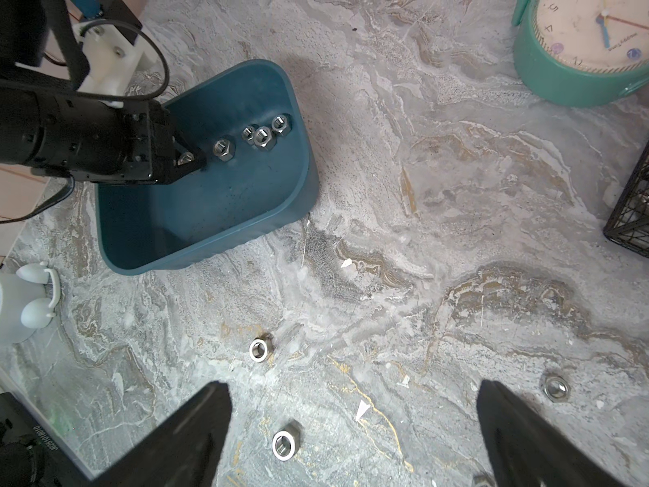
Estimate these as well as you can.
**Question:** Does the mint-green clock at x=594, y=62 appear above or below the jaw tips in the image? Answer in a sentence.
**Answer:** In the image, the mint-green clock at x=594, y=62 is above the jaw tips.

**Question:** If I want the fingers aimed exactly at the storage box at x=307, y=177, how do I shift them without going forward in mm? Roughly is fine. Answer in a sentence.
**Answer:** To line the gripper up with the storage box at x=307, y=177, it should move 47 mm to the left and 23 mm up.

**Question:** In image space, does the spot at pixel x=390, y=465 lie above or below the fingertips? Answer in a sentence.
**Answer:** In the picture, the spot at pixel x=390, y=465 is below the fingertips.

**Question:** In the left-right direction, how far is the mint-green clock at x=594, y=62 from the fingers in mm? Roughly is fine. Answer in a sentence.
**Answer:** Centering the tool tip on the mint-green clock at x=594, y=62 calls for a sideways translation of 206 mm to the right.

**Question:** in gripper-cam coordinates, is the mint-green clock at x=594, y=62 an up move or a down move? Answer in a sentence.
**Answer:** To point straight at the mint-green clock at x=594, y=62, the robot's hand shifts in its camera picture up.

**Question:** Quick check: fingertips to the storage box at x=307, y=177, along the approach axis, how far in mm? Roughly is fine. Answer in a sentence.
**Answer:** Along where the gripper points, the separation between its tips and the storage box at x=307, y=177 is 190 mm.

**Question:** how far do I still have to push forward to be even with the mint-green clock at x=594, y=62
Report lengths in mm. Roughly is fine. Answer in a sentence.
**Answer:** Along where the gripper points, the separation between its tips and the mint-green clock at x=594, y=62 is 216 mm.

